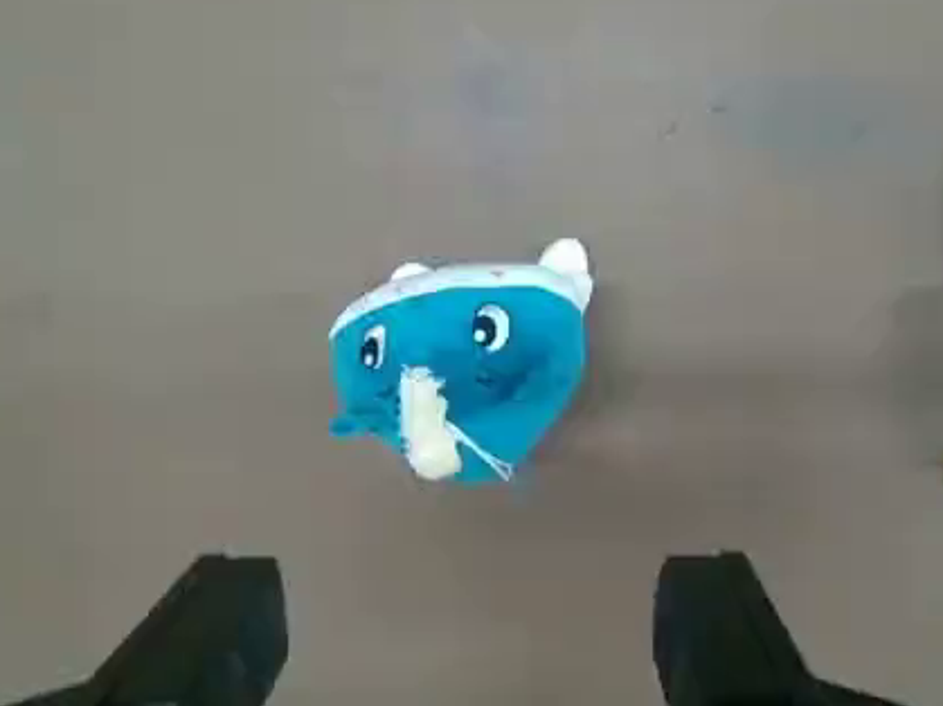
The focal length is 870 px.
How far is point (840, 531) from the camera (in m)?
0.610
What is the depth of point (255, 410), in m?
0.619
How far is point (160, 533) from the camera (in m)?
0.633
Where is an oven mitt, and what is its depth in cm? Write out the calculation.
Pixel: (460, 360)
Opposite edges: (331, 360), (584, 360)
Size in the image = 584 − 331 = 253 px
Actual size ≈ 13.4 cm
Distance from the camera = focal length × actual size / size in the image = 870 × 13.4 / 253 = 46.1 cm
